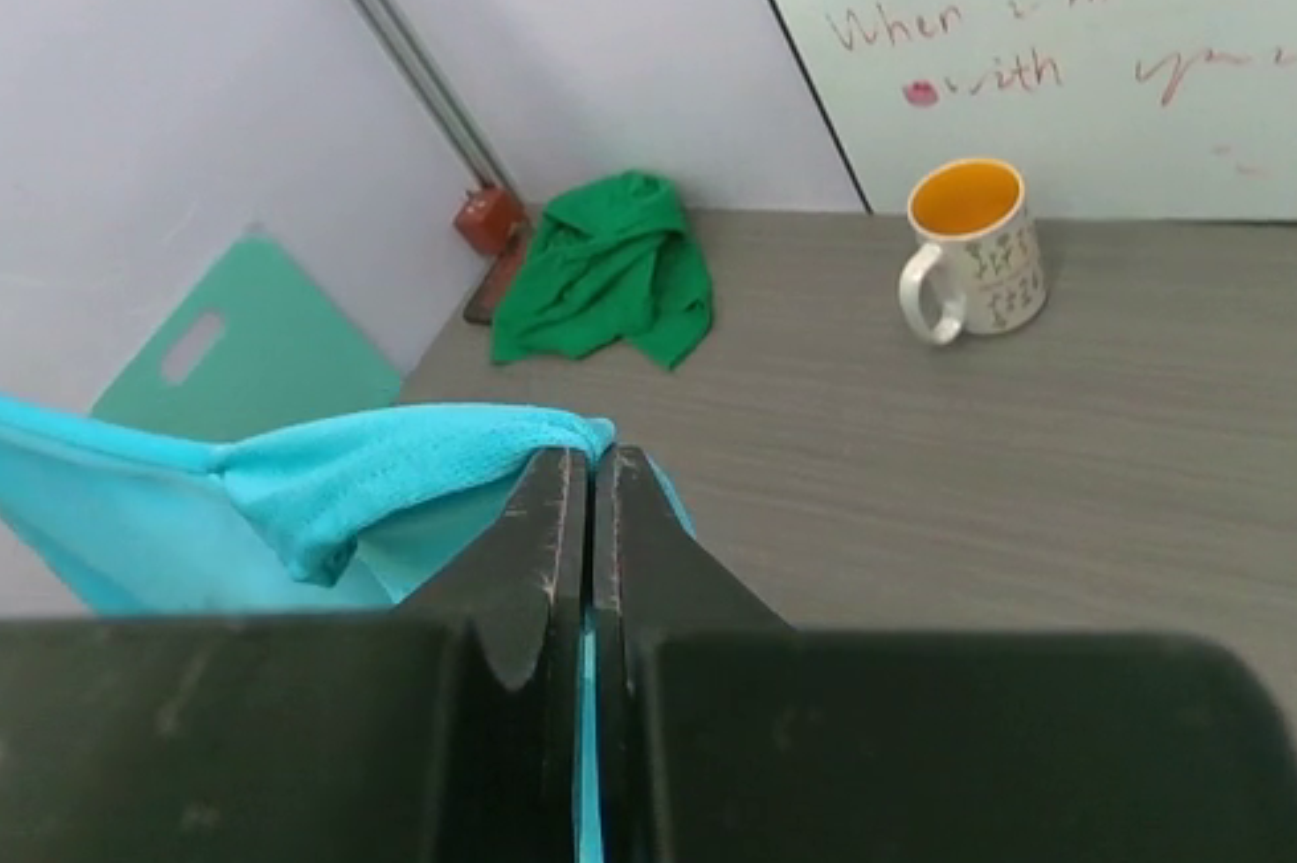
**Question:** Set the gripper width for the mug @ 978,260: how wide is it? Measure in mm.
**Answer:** Width-wise, the mug @ 978,260 comes in at 95 mm.

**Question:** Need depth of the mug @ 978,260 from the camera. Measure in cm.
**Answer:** The mug @ 978,260 sits 77.4 cm from the camera.

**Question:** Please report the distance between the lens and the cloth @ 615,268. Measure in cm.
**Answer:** The depth of the cloth @ 615,268 is 101.6 cm.

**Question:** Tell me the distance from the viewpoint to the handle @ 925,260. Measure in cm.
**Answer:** The handle @ 925,260 appears at a camera distance of 77.7 cm.

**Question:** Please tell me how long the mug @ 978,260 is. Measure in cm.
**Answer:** The estimated length of the mug @ 978,260 is 13.5 cm.

